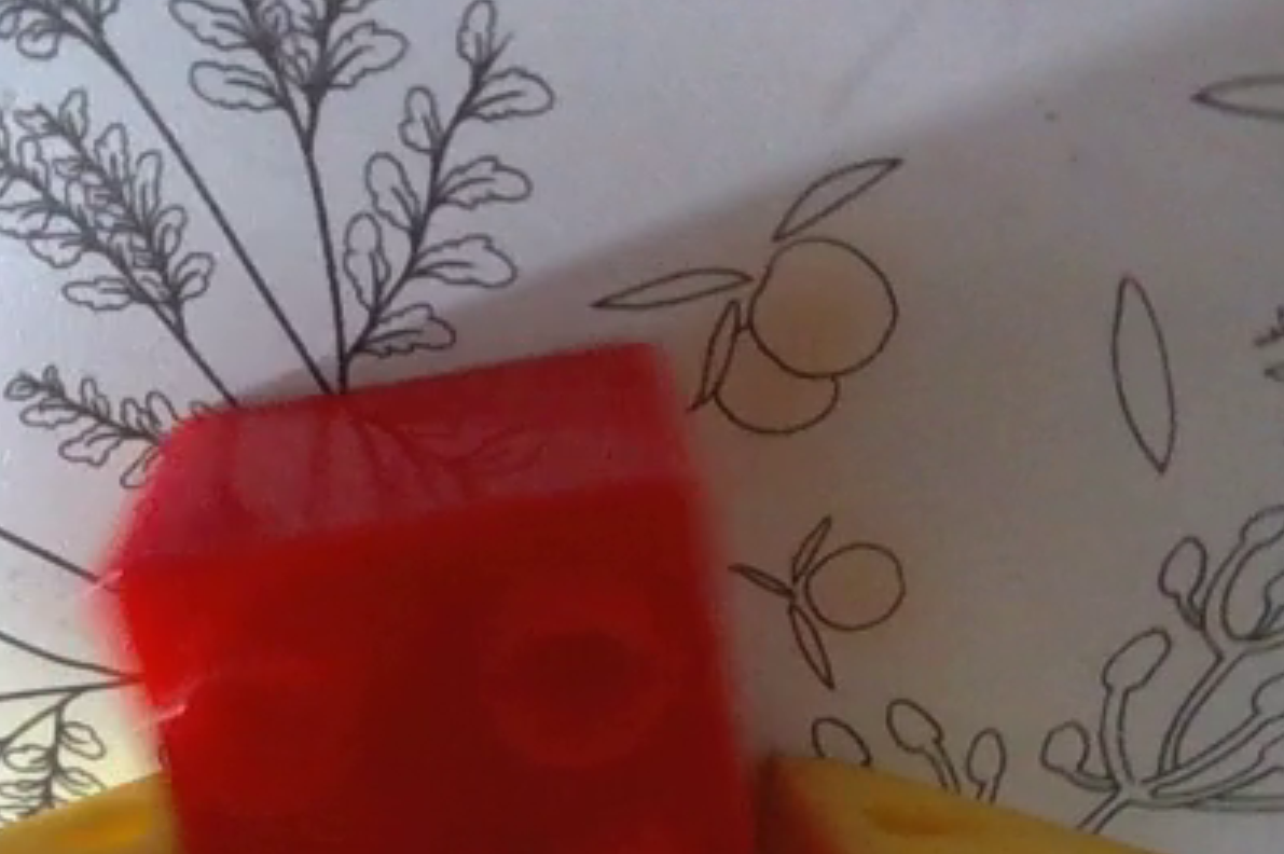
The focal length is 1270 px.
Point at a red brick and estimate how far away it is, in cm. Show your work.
Location: (418, 635)
Edge pixels: (175, 815), (731, 725)
Span in pixels = √((731 - 175)² + (815 - 725)²) = 563 px
Real span ≈ 3.2 cm
Distance = focal length · real span / span in pixels = 1270 · 3.2 / 563 = 7.2 cm
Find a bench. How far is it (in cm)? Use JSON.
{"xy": [1001, 53], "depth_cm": 7.3}
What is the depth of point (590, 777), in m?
0.070
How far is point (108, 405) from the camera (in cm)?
8.0
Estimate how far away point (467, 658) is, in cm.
6.7
